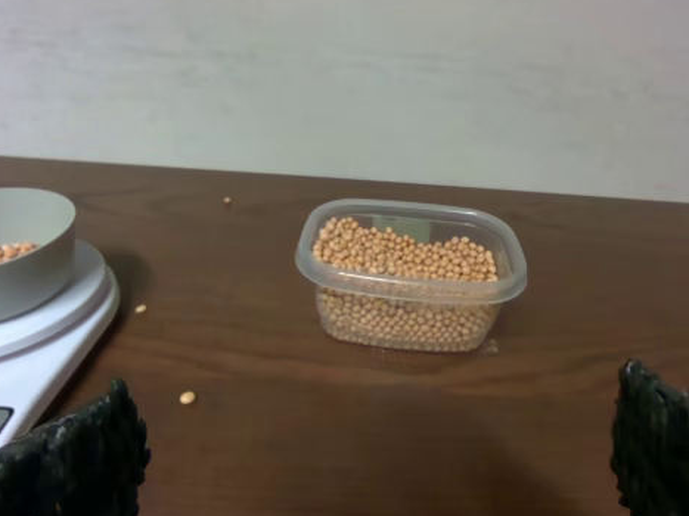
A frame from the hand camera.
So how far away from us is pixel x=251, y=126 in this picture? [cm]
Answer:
It's about 59 cm away.
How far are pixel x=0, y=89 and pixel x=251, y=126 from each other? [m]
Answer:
I get 0.30 m.
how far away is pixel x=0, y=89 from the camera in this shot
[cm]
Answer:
Close to 59 cm.
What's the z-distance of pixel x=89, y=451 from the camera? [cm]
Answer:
8 cm.
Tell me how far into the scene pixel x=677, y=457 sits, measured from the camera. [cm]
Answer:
That's 7 cm.
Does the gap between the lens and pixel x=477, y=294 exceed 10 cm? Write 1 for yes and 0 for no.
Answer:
1
